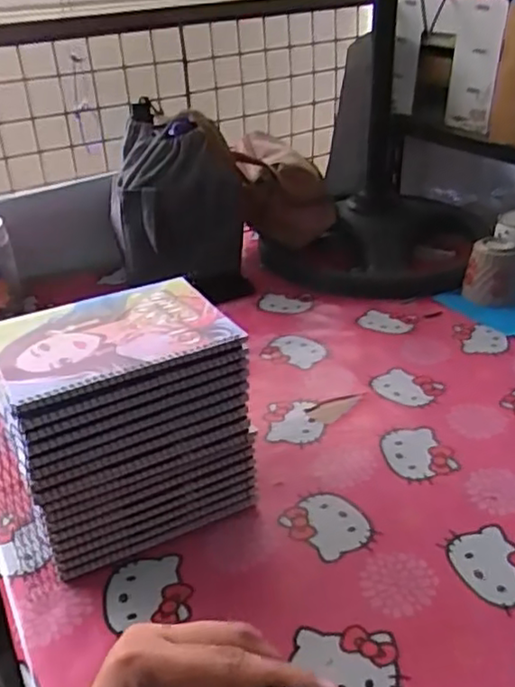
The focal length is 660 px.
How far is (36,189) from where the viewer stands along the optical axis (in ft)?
3.436

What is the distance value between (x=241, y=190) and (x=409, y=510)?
0.607 metres

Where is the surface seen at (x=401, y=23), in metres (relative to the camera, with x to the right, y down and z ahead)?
(0.264, -0.586, 1.217)

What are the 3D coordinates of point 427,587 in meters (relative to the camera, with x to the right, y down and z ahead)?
(0.143, 0.206, 0.561)

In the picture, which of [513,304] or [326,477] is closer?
[326,477]

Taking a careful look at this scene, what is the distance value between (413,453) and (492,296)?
0.362 metres

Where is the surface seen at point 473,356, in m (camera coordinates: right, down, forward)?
(0.279, 0.017, 0.859)

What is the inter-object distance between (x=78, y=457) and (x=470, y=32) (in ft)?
3.221

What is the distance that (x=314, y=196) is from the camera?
109.7 centimetres

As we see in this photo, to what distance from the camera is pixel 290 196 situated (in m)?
1.063

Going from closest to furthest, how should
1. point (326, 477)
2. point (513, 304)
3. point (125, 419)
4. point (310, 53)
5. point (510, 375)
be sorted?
1. point (125, 419)
2. point (326, 477)
3. point (510, 375)
4. point (513, 304)
5. point (310, 53)

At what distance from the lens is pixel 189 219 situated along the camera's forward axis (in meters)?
1.004

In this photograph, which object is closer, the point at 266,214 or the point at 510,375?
the point at 510,375

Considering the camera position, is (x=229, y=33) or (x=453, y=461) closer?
(x=453, y=461)

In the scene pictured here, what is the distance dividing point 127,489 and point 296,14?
970mm

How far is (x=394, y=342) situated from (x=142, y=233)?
1.362 ft

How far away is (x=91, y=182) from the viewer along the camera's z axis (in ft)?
3.459

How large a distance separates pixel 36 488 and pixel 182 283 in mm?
245

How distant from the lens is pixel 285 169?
107.9 centimetres

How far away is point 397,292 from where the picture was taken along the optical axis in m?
0.998

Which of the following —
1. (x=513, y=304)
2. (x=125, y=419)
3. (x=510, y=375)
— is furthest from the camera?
(x=513, y=304)

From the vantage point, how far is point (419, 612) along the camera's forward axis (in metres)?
0.537

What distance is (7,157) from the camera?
3.383 feet
